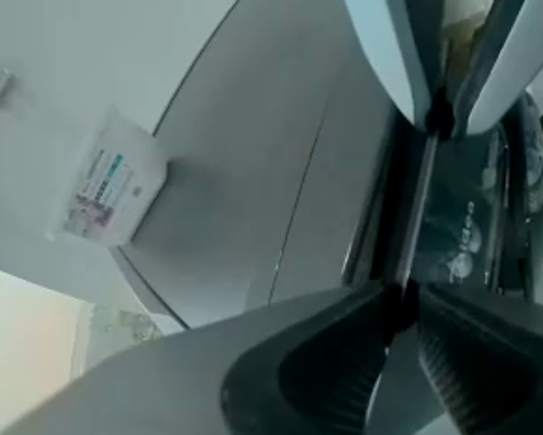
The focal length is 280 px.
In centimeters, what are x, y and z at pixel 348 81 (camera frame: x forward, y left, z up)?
(16.3, -4.4, 8.7)

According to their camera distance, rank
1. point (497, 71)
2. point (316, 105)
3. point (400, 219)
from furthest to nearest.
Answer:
point (316, 105)
point (400, 219)
point (497, 71)

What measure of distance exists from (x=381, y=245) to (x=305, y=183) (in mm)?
58

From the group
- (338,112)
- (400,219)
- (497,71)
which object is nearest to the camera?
(497,71)

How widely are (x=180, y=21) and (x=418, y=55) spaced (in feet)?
3.396

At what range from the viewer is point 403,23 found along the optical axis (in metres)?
0.078

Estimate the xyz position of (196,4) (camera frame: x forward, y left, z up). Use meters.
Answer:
(0.872, 0.325, 0.706)

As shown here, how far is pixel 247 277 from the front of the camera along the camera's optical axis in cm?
18.1

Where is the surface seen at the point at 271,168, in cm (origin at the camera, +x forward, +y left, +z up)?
(19.6, 0.1, 3.2)

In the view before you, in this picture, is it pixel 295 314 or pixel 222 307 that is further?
pixel 222 307

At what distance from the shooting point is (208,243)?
0.229 metres

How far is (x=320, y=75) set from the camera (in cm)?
19.1

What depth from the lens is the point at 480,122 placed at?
0.270 ft

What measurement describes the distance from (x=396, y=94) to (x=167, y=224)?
26.3 centimetres

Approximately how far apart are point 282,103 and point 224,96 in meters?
0.131

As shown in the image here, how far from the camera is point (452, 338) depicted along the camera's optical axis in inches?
3.15

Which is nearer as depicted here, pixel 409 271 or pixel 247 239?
pixel 409 271

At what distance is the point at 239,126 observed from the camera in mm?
259

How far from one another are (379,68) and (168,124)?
16.72 inches

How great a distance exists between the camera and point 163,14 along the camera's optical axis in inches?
32.20

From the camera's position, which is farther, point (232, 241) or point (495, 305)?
point (232, 241)

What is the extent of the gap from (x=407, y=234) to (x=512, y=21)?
9.5 centimetres

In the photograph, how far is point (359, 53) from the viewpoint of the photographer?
0.164 m
